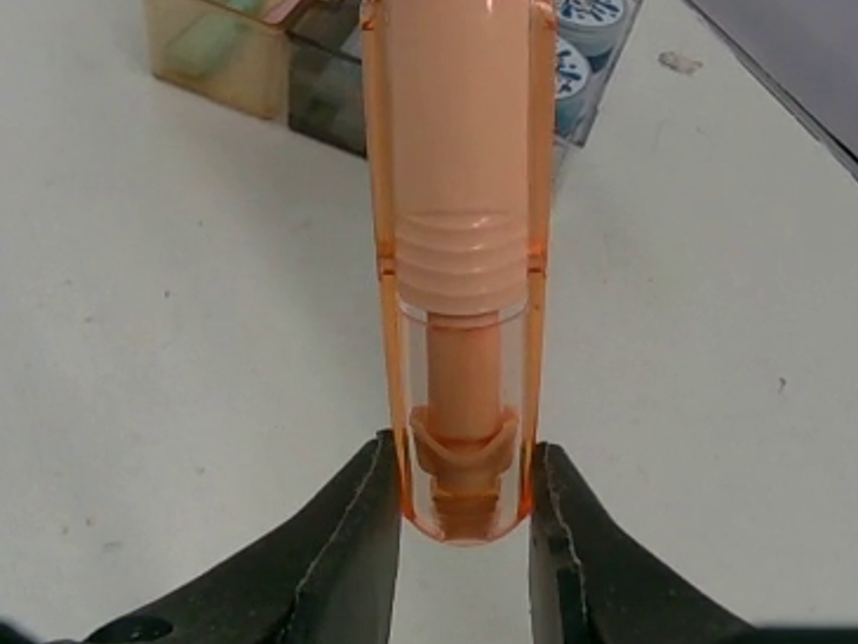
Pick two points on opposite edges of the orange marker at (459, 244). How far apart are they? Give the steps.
Actual size ≈ 2.5 cm
Opposite edges: (374, 244), (546, 244)
Size in the image = 546 − 374 = 172 px
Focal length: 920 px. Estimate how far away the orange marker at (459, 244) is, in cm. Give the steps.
Distance = focal length × actual size ÷ size in the image = 920 × 2.5 ÷ 172 = 13.4 cm
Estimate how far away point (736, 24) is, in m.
0.700
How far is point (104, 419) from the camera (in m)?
0.382
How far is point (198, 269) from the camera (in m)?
0.439
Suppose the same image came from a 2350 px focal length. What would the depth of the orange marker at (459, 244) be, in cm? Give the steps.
Distance = focal length × actual size ÷ size in the image = 2350 × 2.5 ÷ 172 = 34.2 cm
